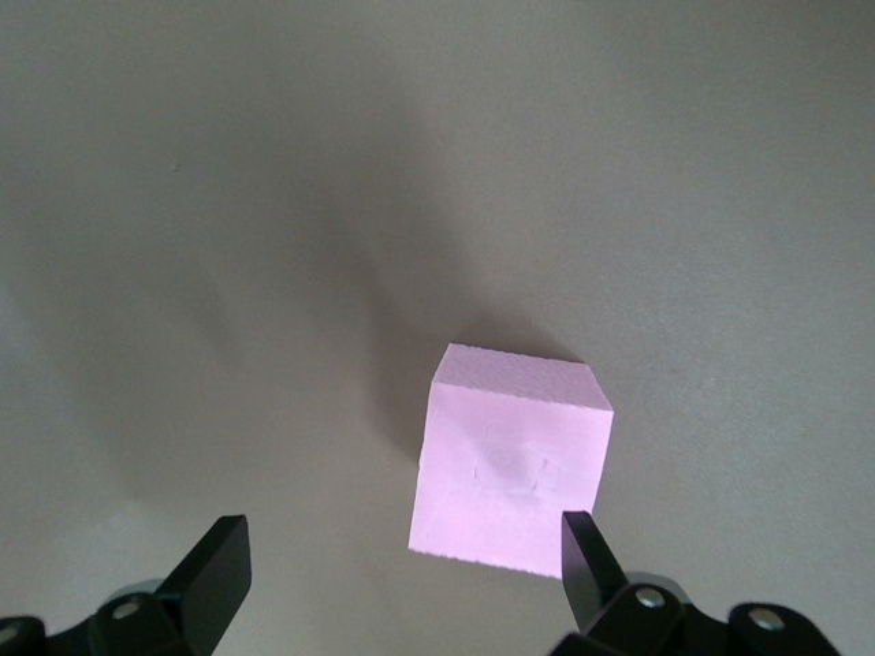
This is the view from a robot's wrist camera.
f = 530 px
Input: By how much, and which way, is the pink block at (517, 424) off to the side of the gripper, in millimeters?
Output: right by 36mm
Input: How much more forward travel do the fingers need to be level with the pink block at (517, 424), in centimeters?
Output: about 0.9cm
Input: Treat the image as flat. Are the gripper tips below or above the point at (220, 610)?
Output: above
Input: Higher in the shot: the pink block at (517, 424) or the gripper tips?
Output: the pink block at (517, 424)
